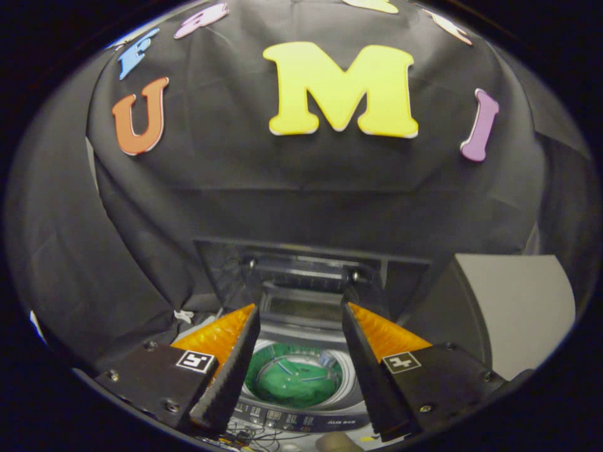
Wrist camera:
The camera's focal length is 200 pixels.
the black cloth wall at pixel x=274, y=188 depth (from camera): 54cm.
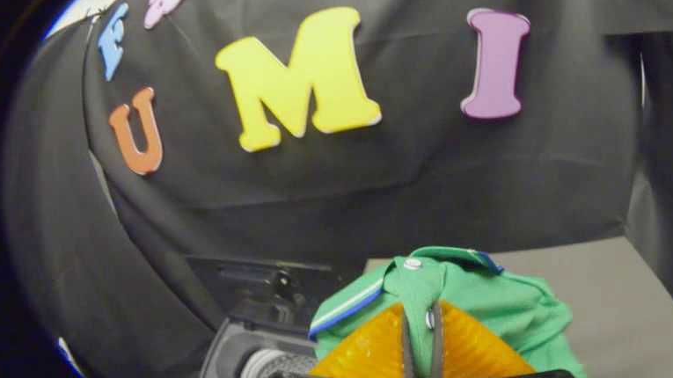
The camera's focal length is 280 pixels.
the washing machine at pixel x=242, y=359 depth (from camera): 54cm.
